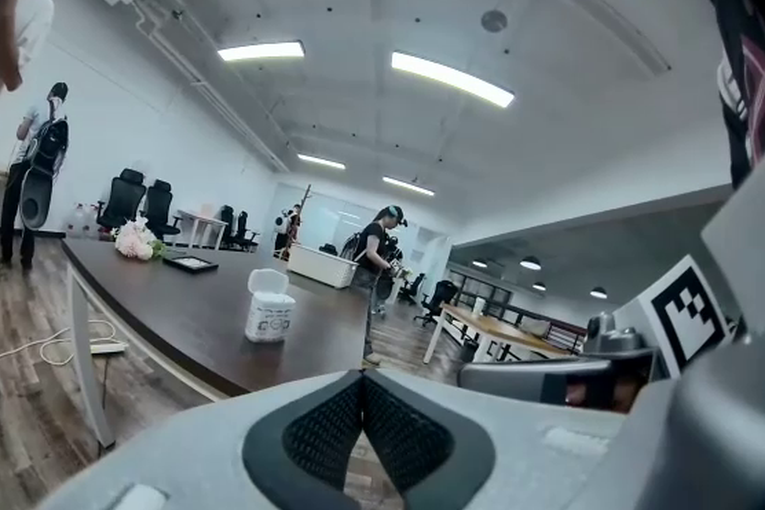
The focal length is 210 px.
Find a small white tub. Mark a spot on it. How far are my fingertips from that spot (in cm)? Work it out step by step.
Where the fingertips would meet: pixel (379, 363), depth ≈ 11.0 cm
Small white tub: pixel (270, 312), depth ≈ 30.9 cm
Ahead = object depth − fingertip depth = 30.9 − 11.0 = 19.9 cm
Right of the fingertips ≈ -15.8 cm
Down from the fingertips ≈ 1.8 cm
Straight-line distance = √(ahead² + right² + down²) = √(19.9² + (-15.8)² + 1.8²) = 25.5 cm
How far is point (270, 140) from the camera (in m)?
4.33
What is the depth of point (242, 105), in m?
3.08
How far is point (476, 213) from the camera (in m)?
4.72
